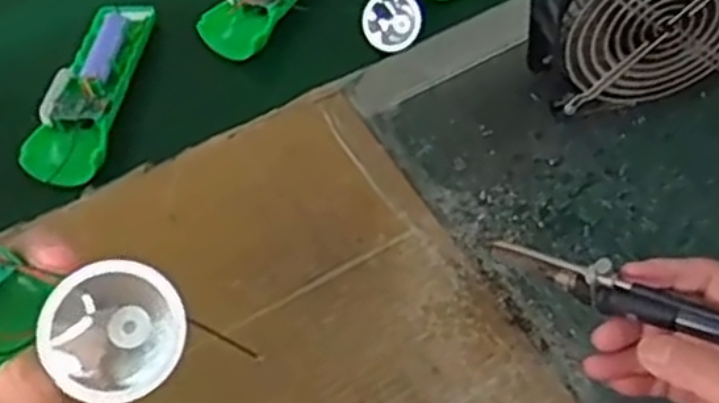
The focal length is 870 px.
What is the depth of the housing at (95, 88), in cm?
61.7
